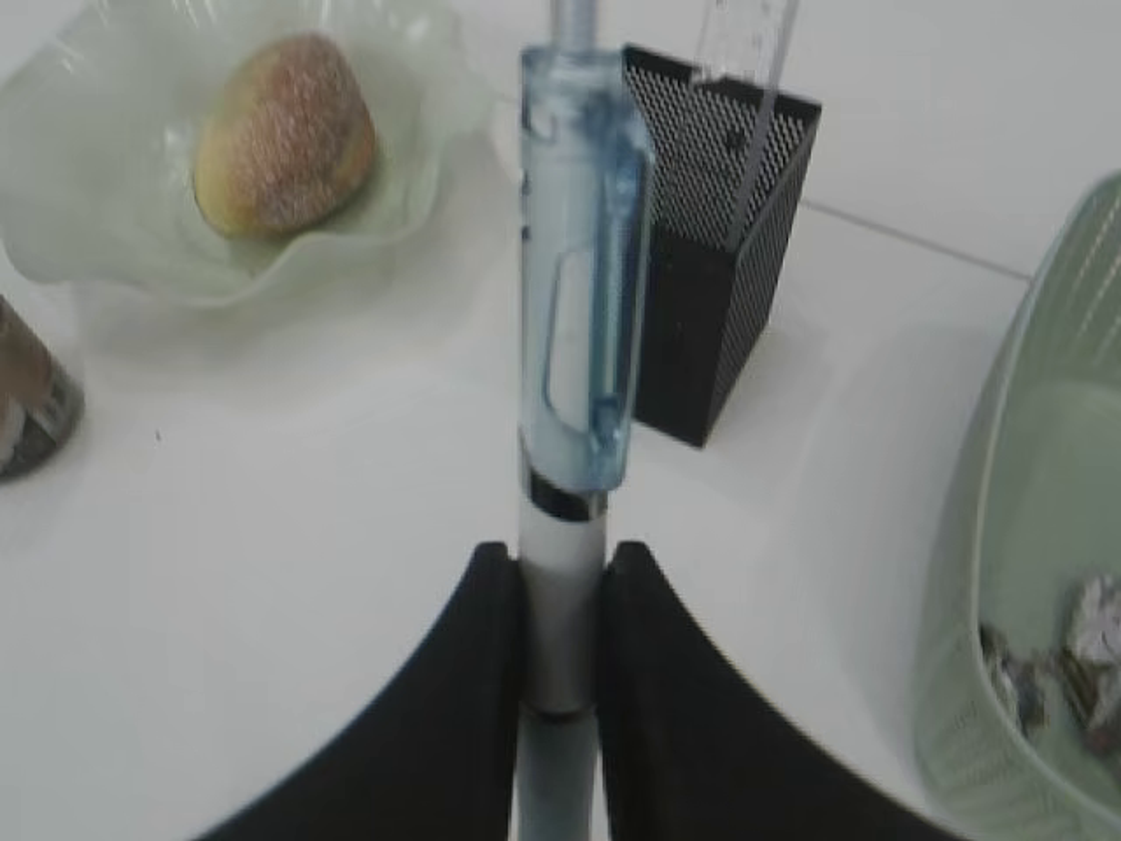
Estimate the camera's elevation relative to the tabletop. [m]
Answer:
The camera is 0.295 meters above the tabletop.
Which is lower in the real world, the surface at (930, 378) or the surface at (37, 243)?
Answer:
Of the surface at (930, 378) and the surface at (37, 243), the surface at (930, 378) is lower.
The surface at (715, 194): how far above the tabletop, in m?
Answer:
Measured up from the tabletop, the surface at (715, 194) is at 0.070 meters.
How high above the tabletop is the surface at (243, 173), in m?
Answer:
Relative to the tabletop, the height of the surface at (243, 173) is 0.053 meters.
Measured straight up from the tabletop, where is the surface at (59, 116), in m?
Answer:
The surface at (59, 116) is 0.041 meters above the tabletop.
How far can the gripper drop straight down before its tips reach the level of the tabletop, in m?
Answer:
The fingertips are 0.180 meters off the tabletop.
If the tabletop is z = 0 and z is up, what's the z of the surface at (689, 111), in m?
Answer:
The surface at (689, 111) is 0.096 meters above the tabletop.
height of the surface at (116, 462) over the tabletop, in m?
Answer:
The surface at (116, 462) is 0.000 meters above the tabletop.
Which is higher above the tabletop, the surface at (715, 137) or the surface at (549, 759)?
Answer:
Of the surface at (715, 137) and the surface at (549, 759), the surface at (549, 759) is higher.
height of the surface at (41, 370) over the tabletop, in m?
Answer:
Measured up from the tabletop, the surface at (41, 370) is at 0.034 meters.
